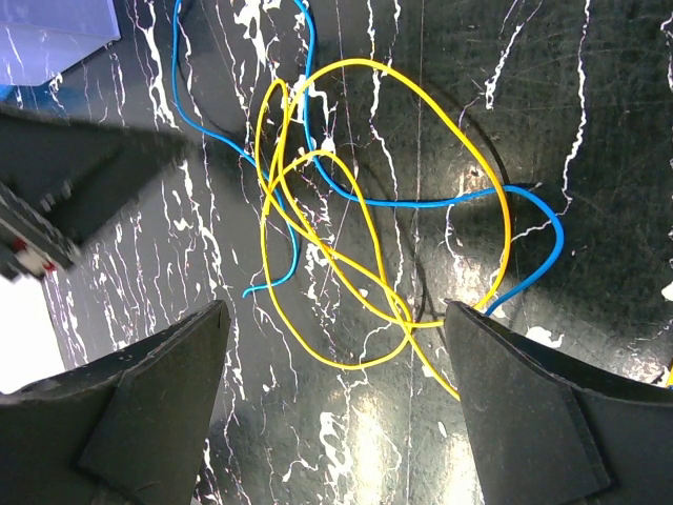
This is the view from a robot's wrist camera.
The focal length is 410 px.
Prompt: What's nearer the camera in this picture, pixel (576,65) or pixel (354,182)?
a: pixel (354,182)
b: pixel (576,65)
Response: b

Prompt: depth from camera for pixel (177,471)
a: 22 centimetres
b: 46 centimetres
c: 10 centimetres
Response: c

Prompt: Can you tell how far pixel (292,244) is from the camera?
a: 224 centimetres
b: 23 centimetres
c: 105 centimetres
d: 49 centimetres
Response: b

